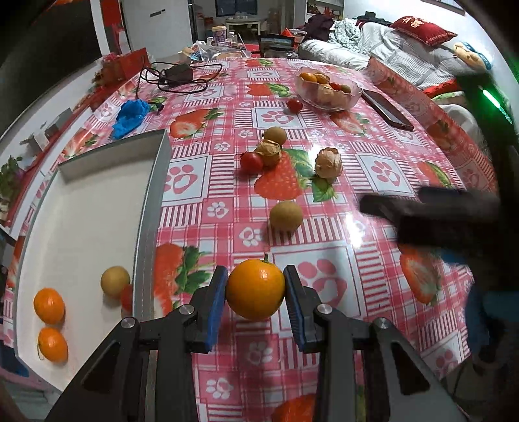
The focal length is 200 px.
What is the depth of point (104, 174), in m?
0.212
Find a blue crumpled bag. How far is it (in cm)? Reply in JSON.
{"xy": [131, 114], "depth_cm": 28.2}
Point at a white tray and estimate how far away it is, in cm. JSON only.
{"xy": [152, 201], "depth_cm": 16.0}
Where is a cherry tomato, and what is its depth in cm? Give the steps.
Location: (251, 162)
Opposite edges: (250, 151), (252, 175)
Span in pixels = √((252 - 250)² + (175 - 151)²) = 24 px
Real span ≈ 2.4 cm
Distance = focal length · real span / span in pixels = 200 · 2.4 / 24 = 20.0 cm
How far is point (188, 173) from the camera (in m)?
0.208
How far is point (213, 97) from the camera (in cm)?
31.3
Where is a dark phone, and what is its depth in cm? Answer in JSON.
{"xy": [387, 109], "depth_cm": 30.4}
